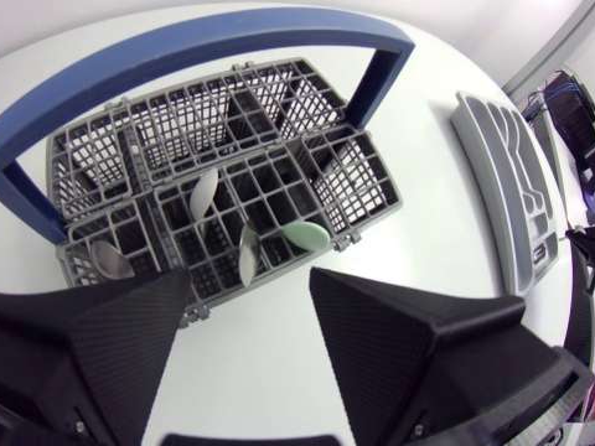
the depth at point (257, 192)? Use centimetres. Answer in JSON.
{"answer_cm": 17.0}
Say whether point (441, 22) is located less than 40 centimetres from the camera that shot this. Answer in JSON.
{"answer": false}
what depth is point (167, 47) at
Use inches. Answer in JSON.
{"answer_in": 2.4}
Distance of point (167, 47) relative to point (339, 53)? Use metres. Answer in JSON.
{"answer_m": 0.430}
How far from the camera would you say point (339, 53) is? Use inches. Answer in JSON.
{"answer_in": 16.0}
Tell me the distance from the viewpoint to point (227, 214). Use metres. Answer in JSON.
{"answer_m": 0.156}
